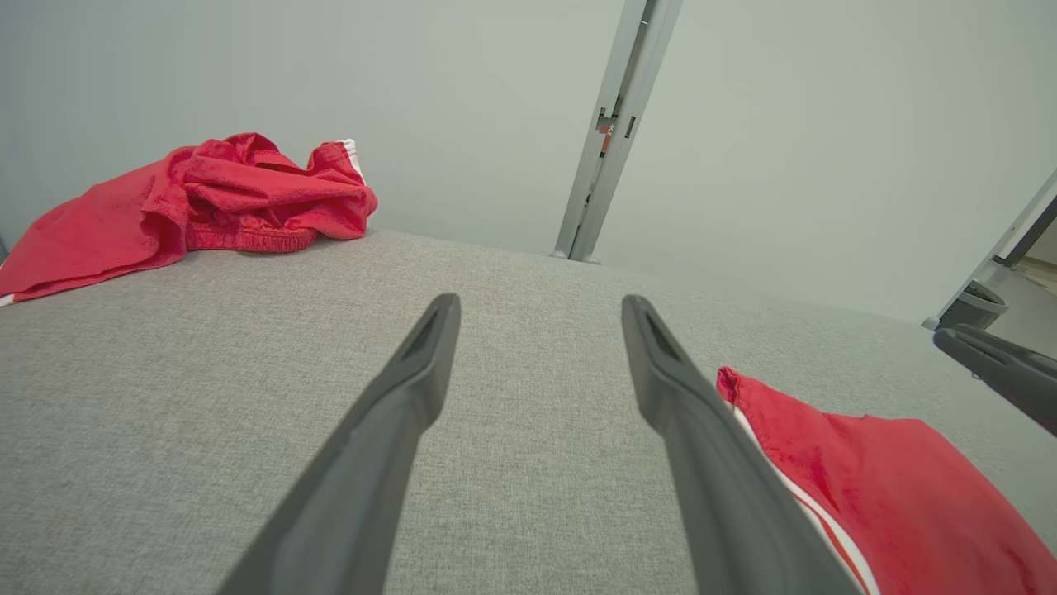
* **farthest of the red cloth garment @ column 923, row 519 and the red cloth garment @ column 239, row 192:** red cloth garment @ column 239, row 192
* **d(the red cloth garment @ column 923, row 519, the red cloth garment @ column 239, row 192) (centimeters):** 50
